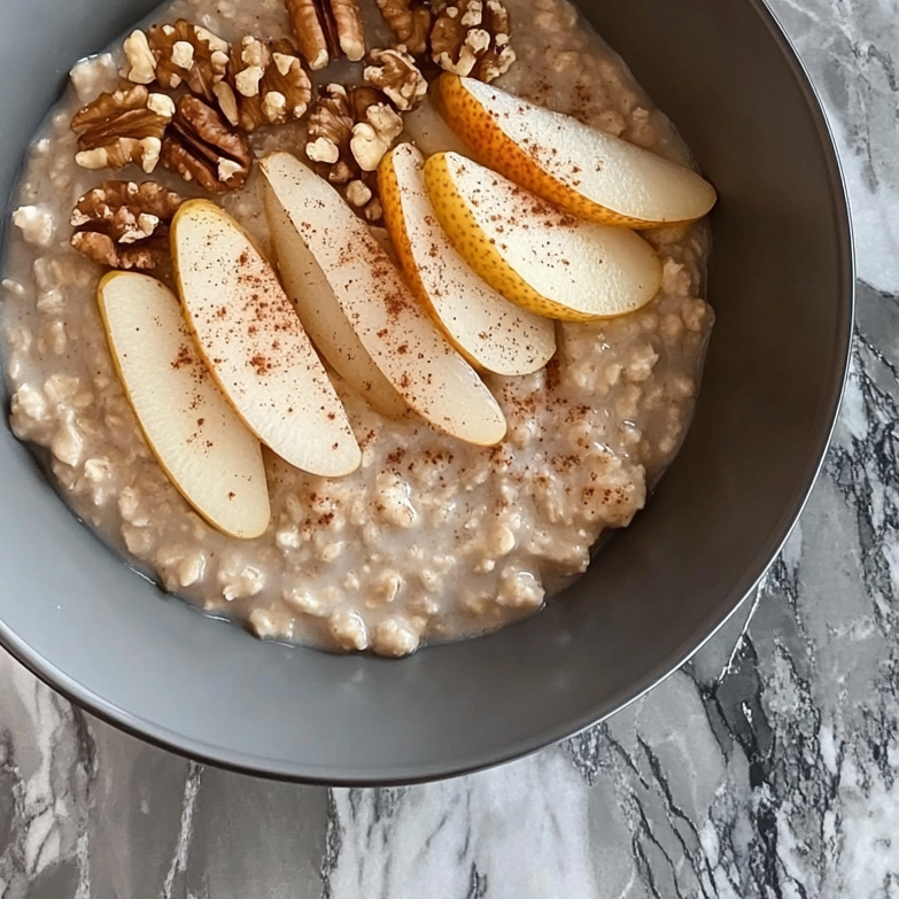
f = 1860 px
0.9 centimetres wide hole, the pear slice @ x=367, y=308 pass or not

no

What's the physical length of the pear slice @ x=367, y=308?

6.9 centimetres

